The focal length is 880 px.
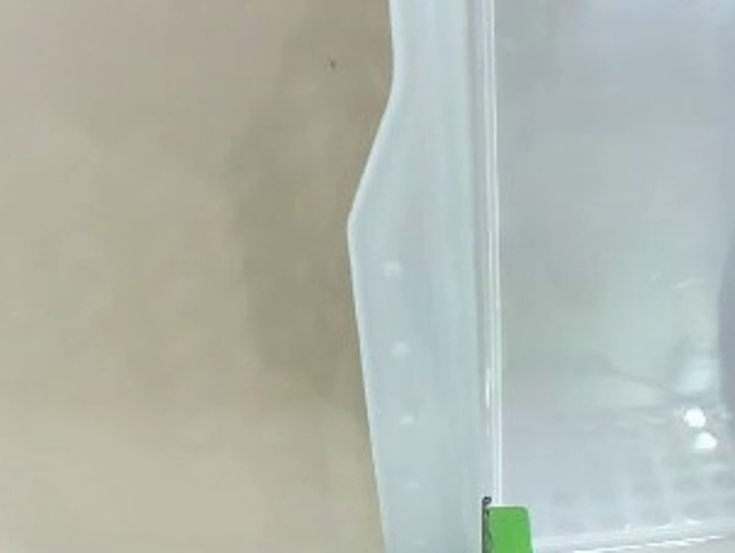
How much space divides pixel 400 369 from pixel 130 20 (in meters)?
0.096

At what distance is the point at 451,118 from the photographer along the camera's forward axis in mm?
96

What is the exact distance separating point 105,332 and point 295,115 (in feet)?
0.221

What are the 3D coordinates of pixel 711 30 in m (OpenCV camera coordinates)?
(0.069, -0.050, 0.165)

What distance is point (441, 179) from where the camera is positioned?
0.096 meters

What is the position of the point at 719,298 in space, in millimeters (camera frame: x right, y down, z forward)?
(79, 5, 187)

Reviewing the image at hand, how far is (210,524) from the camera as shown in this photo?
0.718 ft

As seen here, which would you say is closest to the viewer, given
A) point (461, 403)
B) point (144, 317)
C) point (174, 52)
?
point (461, 403)

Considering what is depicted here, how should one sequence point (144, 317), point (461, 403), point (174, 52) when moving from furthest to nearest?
point (144, 317)
point (174, 52)
point (461, 403)

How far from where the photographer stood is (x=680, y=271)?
7.31 inches

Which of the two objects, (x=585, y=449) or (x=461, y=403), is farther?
(x=585, y=449)

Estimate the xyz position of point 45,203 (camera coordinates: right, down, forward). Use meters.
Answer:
(-0.068, -0.016, 0.178)

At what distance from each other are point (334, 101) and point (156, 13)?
0.124 ft

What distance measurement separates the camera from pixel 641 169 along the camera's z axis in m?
0.177

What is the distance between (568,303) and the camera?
0.189 meters

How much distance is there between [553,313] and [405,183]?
10.2 cm

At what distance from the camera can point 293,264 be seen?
182mm

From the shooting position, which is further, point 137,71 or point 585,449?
point 585,449

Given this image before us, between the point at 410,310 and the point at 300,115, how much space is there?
77 millimetres

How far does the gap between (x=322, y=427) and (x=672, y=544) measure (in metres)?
0.099

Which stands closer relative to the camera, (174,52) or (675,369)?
(174,52)

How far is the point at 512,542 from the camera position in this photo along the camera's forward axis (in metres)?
0.127

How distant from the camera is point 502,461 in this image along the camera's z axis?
0.676ft
